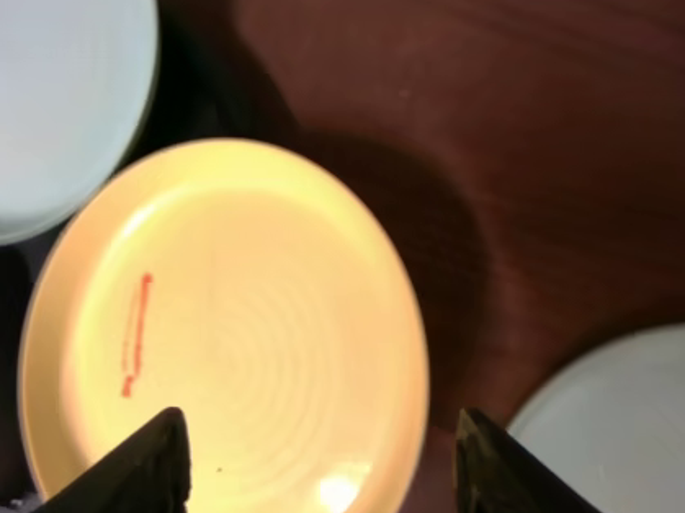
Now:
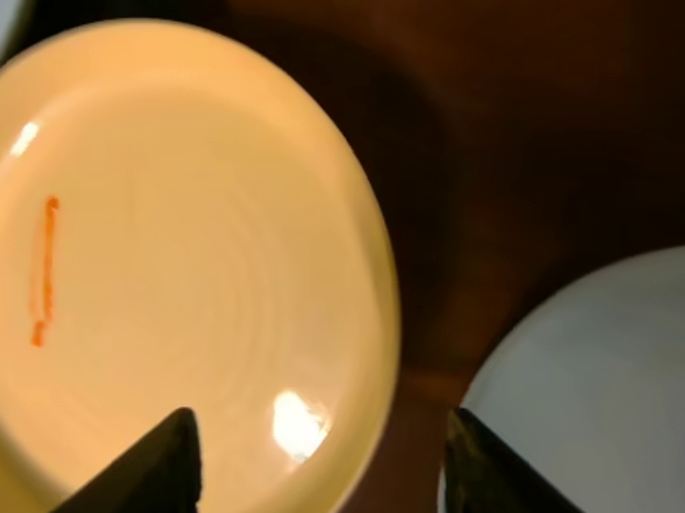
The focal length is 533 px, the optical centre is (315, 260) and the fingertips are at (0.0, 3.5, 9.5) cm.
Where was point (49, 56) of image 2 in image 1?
[155, 164]
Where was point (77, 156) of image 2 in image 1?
[170, 239]
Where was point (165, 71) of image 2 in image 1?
[243, 176]
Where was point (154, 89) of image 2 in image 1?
[233, 189]
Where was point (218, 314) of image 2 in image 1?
[275, 375]
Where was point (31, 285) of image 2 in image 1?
[125, 344]
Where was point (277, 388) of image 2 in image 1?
[320, 439]
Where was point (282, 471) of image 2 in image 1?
out of view
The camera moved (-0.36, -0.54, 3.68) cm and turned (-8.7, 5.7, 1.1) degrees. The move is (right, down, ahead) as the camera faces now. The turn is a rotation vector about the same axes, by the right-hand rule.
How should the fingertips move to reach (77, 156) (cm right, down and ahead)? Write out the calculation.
In image 1: (170, 239)
Lens distortion: small
Corrected for the turn = (170, 239) rotated by (8.7, -5.7, -1.1) degrees = (107, 158)
Disparity in x = 107 - 77 = 30 px
Pixels from centre = 107 - 315 = -208 px
Depth = (focal length * move right - pixels from centre * move ahead) / disparity = (533 * (-0.36) - (-208) * 3.68) / 30 = (-191.88 - (-765.44)) / 30 = 573.56 / 30 = 19.1 cm
Right of the camera = (x - centre x) * depth / focal length = (77 - 315) * 19.1 / 533 = -8.5 cm
Down from the camera = (y - centre y) * depth / focal length = (156 - 260) * 19.1 / 533 = -3.7 cm
From the fingertips = (right, down, depth) - fingertips = (-8.5, -3.7, 19.1) - (0.0, 3.5, 9.5) = (-8.5, -7.2, 9.6) cm
Would closing now pinch that exact spot? no
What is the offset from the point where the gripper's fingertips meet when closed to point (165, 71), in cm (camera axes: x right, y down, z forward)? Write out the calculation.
In image 1: (243, 176)
Lens distortion: small
Corrected for the turn = (243, 176) rotated by (8.7, -5.7, -1.1) degrees = (182, 90)
Disparity in y = 90 - 71 = 19 px
Pixels from centre = 90 - 260 = -170 px
Depth = (focal length * move down - pixels from centre * move ahead) / disparity = (533 * (-0.54) - (-170) * 3.68) / 19 = (-287.82 - (-625.6)) / 19 = 337.78 / 19 = 17.8 cm
Right of the camera = (x - centre x) * depth / focal length = (165 - 315) * 17.8 / 533 = -5.0 cm
Down from the camera = (y - centre y) * depth / focal length = (71 - 260) * 17.8 / 533 = -6.3 cm
From the fingertips = (right, down, depth) - fingertips = (-5.0, -6.3, 17.8) - (0.0, 3.5, 9.5) = (-5.0, -9.8, 8.3) cm
Would closing now pinch that exact spot? no
